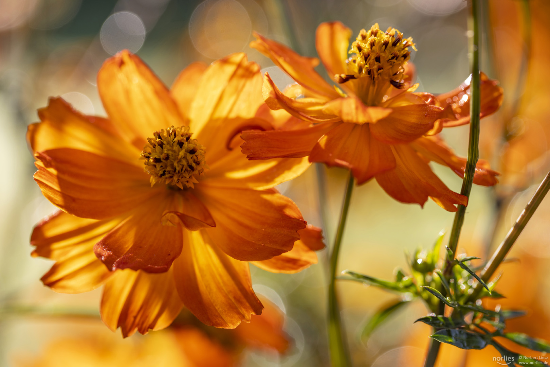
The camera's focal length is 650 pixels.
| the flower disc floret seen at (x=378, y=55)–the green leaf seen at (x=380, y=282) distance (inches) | 1.8 |
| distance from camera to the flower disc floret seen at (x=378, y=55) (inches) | 5.1 |
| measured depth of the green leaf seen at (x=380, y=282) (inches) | 4.5 |
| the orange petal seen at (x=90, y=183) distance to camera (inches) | 5.0 |
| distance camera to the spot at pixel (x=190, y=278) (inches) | 4.7 |
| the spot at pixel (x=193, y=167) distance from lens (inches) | 5.2 |
